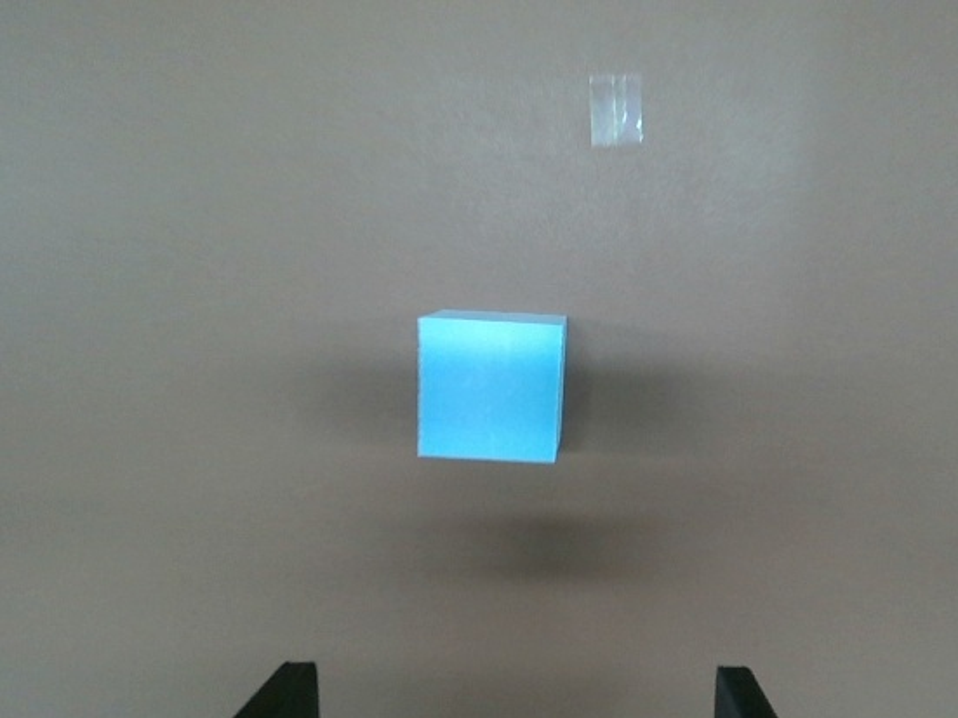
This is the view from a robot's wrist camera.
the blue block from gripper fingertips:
14.7 centimetres.
